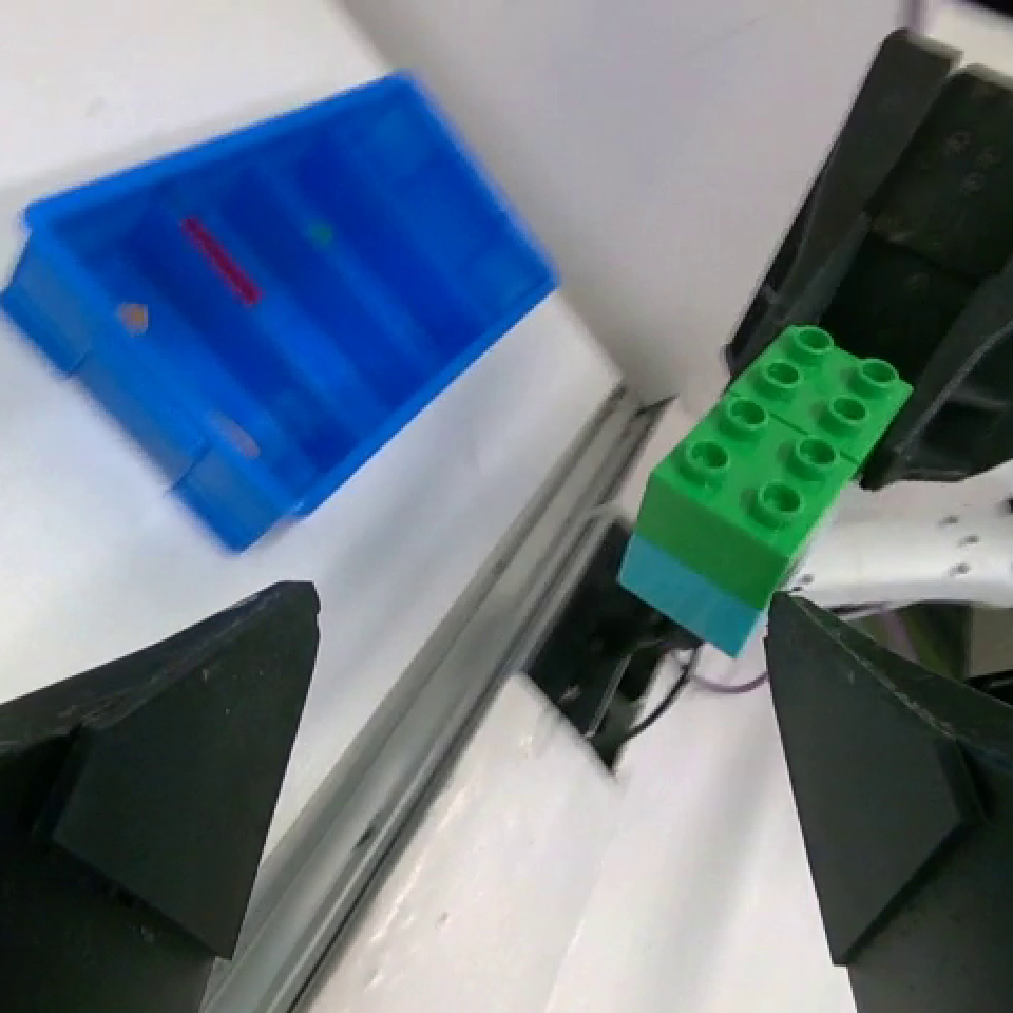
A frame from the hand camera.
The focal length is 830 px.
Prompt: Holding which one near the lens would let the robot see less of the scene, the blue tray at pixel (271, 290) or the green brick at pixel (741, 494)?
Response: the blue tray

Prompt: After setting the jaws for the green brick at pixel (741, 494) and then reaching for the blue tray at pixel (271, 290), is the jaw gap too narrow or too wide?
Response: too narrow

